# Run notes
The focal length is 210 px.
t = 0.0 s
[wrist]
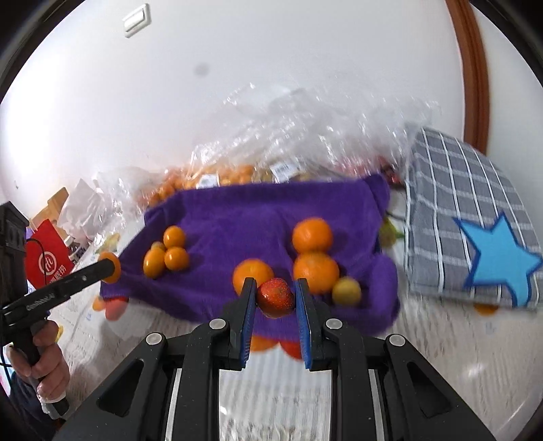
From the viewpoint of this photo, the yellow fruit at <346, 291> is 163 mm away.
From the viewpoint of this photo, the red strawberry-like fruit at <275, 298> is 105 mm away.
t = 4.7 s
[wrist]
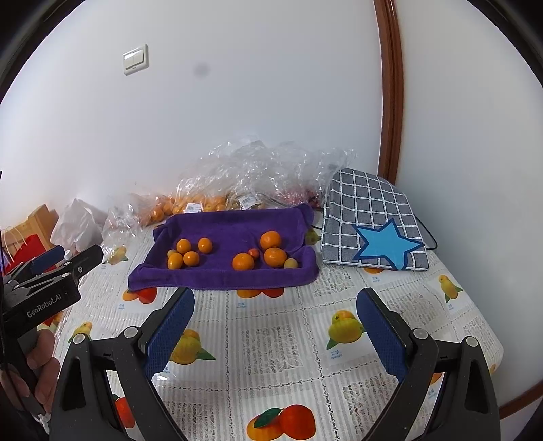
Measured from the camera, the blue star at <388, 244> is 400 mm away.
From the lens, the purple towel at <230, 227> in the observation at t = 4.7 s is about 513 mm away.
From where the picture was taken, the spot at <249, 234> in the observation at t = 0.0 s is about 282 mm away.
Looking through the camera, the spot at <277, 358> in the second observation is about 252 mm away.
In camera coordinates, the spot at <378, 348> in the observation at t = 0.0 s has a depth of 65 mm.
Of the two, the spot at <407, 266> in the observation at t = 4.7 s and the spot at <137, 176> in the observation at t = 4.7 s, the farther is the spot at <137, 176> in the observation at t = 4.7 s.
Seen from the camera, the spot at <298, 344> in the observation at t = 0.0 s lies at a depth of 159 mm.
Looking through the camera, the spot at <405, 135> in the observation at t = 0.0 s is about 236 mm away.
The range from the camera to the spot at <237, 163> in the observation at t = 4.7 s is 586 mm.
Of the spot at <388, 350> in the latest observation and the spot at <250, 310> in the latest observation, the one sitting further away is the spot at <250, 310> in the latest observation.
